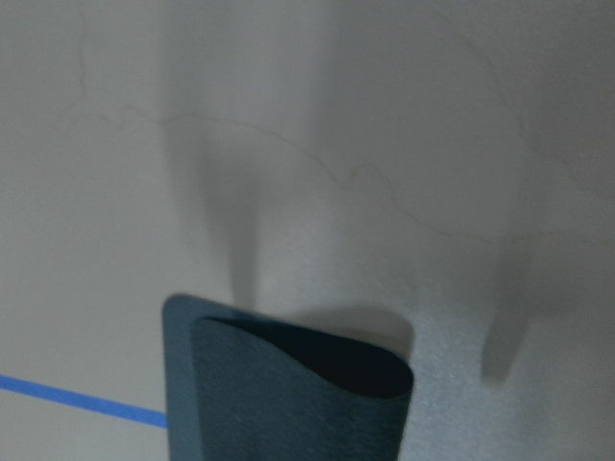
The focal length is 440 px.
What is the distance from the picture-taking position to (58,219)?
180mm

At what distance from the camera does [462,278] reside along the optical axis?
144 mm

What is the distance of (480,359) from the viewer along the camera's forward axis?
0.505 feet

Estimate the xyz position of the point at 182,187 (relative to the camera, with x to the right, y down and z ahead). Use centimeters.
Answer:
(-4.5, -1.5, 15.9)

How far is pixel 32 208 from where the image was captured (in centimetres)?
18.1

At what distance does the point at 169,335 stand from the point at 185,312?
16mm

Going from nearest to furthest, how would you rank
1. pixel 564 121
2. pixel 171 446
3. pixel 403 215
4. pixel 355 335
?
pixel 564 121
pixel 403 215
pixel 355 335
pixel 171 446

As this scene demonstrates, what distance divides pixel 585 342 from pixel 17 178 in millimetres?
216

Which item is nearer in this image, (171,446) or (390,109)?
(390,109)

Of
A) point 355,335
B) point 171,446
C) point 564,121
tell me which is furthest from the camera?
point 171,446

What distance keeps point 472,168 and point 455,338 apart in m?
0.060

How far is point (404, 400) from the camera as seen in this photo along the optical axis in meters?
0.147

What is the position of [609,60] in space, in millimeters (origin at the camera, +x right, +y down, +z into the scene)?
(76, -43, 111)

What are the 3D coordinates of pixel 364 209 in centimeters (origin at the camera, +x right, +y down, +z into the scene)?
(1.8, -0.6, 14.4)

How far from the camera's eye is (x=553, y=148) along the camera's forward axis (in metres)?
0.122

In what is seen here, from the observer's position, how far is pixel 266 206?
153 mm

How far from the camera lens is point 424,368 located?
16.1 cm

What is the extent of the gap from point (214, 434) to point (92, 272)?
0.089 meters

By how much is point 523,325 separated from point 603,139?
6.2cm

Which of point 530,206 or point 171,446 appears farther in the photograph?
point 171,446

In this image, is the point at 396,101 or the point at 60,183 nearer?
the point at 396,101

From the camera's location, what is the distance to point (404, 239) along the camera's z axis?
14.4 cm
